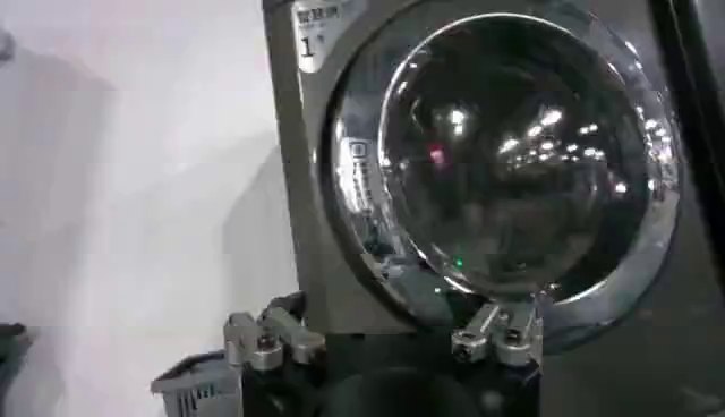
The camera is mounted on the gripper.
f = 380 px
Tell me the distance from the viewpoint to the spot at pixel [673, 184]. Use feet. Digits only.
1.8
Judge whether the spot at pixel [23, 389] lies more than 2 feet away from the camera.
Yes.
which is nearer, the spot at pixel [282, 41] or the spot at pixel [33, 179]
spot at pixel [282, 41]
does the spot at pixel [241, 220] exceed 2 feet in distance from the camera
Yes.
Calculate the distance from the spot at pixel [673, 184] to the spot at pixel [23, 389]. Use feet. Digits only.
5.8
Tell me how far it is between the spot at pixel [207, 154] and the spot at pixel [241, 220]. Use feet. Digits only.
0.9
What's the depth to the spot at pixel [207, 154] in feet? Digits only.
4.3
Could you estimate how far the spot at pixel [103, 220] is from the camera in feet? Digits only.
4.1
